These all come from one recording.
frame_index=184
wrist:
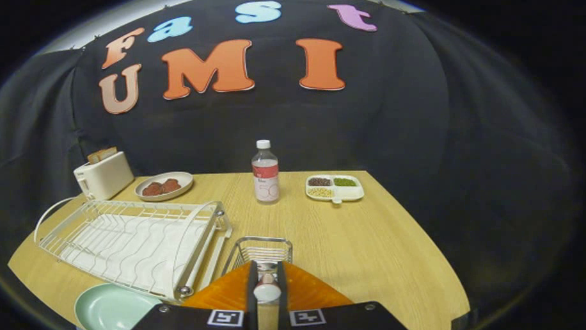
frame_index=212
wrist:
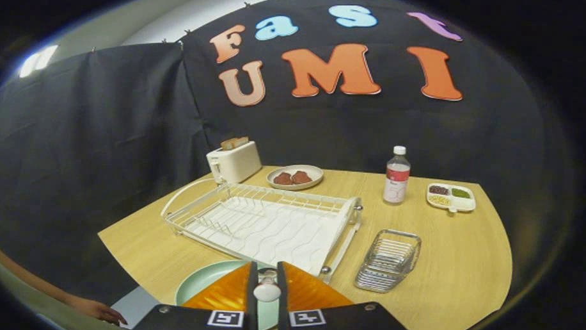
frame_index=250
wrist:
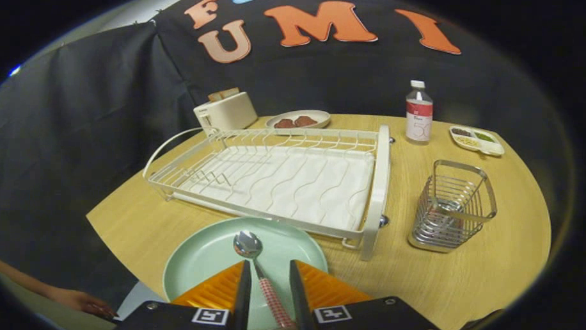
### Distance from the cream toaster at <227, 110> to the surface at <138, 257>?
approx. 54.1 cm

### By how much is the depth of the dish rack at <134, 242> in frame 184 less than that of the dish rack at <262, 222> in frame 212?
18.1 cm

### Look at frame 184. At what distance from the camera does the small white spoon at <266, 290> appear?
approx. 8.7 cm

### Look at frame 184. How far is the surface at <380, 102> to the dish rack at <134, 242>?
approx. 83.1 cm

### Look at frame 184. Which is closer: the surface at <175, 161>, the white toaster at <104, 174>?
the white toaster at <104, 174>

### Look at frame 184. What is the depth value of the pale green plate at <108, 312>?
approx. 13.6 cm

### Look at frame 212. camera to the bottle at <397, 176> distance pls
approx. 46.8 cm

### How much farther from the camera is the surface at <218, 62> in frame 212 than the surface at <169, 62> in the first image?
32.3 cm

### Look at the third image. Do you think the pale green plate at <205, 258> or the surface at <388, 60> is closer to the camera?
the pale green plate at <205, 258>

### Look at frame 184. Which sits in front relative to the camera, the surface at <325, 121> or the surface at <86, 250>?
the surface at <86, 250>

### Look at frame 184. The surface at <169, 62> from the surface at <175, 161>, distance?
approx. 43.5 cm

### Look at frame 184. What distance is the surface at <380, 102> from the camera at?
approx. 64.1 cm

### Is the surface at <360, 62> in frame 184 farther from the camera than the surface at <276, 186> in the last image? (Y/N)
Y

